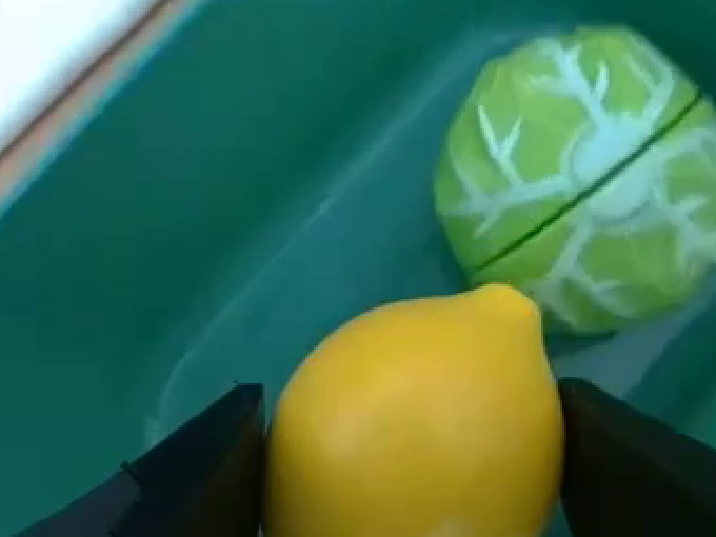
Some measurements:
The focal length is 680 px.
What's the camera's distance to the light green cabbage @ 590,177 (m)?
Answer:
I'd estimate 0.12 m.
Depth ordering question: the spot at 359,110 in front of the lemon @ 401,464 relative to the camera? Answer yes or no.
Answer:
no
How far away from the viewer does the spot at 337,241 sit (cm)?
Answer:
16 cm from the camera.
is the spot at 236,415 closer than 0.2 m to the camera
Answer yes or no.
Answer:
yes
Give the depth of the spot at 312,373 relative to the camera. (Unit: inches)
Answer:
Looks like 4 in.
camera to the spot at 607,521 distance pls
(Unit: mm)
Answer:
85 mm or so.
